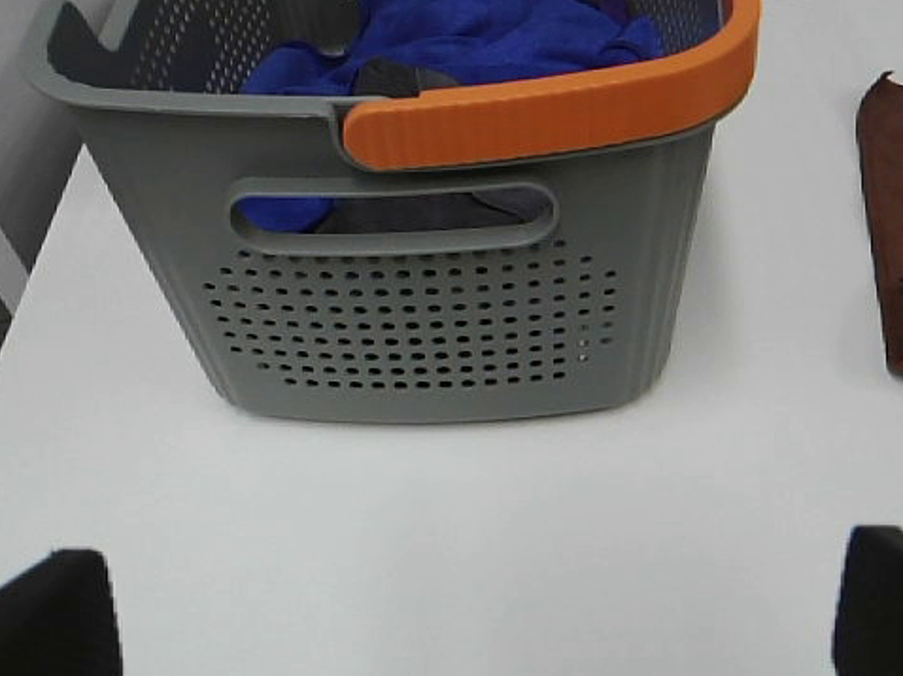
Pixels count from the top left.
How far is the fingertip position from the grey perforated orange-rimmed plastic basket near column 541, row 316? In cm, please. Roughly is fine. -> 27
